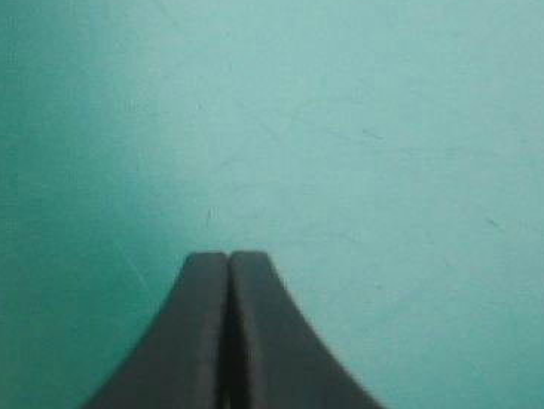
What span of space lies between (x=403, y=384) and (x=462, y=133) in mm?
101

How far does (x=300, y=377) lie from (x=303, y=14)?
235mm

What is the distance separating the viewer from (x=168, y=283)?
285mm

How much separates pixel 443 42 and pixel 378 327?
0.392 ft

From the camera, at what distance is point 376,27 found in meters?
0.303

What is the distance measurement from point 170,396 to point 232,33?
0.229m

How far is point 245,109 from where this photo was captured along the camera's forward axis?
290mm

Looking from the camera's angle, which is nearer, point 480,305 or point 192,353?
point 192,353

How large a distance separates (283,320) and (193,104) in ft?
0.660

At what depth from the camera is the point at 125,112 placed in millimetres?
283

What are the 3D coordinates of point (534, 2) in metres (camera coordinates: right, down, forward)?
(0.111, -0.086, 0.314)

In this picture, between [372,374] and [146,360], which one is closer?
[146,360]

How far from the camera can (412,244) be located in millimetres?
299

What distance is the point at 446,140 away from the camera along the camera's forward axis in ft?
0.998

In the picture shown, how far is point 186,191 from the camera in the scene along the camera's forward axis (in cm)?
28.5

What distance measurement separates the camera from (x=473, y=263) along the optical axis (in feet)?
0.992

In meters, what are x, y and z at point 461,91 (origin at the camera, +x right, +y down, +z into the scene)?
(0.078, -0.047, 0.307)

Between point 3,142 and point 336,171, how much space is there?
131 millimetres

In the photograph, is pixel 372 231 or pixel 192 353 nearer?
pixel 192 353

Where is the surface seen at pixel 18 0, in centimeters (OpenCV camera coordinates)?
(-10.0, -8.0, 28.0)

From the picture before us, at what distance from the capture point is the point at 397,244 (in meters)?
0.298
